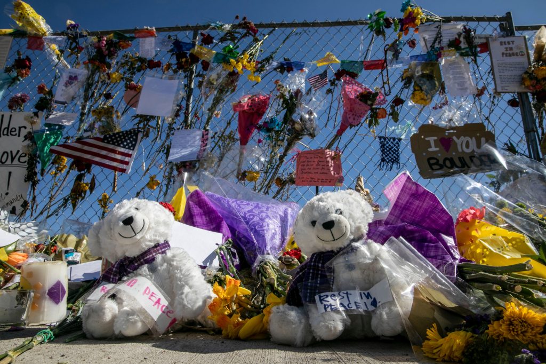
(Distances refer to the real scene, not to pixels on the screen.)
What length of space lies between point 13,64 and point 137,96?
115 centimetres

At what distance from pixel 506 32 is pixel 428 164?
1.22 meters

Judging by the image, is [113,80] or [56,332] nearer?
[56,332]

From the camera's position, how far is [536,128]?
258 cm

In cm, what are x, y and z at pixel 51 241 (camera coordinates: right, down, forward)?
(-119, 32, 206)

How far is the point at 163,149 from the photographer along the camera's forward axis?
283 cm

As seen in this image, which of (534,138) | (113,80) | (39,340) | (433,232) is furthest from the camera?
(113,80)

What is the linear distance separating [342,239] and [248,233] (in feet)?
2.00

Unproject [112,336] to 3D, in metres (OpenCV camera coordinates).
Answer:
(-0.48, 0.46, 1.13)

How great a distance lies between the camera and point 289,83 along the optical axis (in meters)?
2.77

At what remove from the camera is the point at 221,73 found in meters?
2.82

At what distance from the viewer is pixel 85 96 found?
2965 mm

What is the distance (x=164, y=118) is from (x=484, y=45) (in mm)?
2378

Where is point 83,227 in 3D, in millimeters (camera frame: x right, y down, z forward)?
(-1017, 242, 2051)

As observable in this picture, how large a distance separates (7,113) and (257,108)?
78.6 inches

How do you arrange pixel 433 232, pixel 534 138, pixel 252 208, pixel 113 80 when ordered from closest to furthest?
pixel 433 232 → pixel 252 208 → pixel 534 138 → pixel 113 80

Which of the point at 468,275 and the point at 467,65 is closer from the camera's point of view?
the point at 468,275

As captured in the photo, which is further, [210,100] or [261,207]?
[210,100]

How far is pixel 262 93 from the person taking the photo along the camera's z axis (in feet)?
8.95

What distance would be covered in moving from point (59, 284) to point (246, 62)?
1975mm

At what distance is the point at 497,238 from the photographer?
1.31 metres

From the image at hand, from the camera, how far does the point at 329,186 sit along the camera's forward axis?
241cm

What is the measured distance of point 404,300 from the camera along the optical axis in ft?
3.34
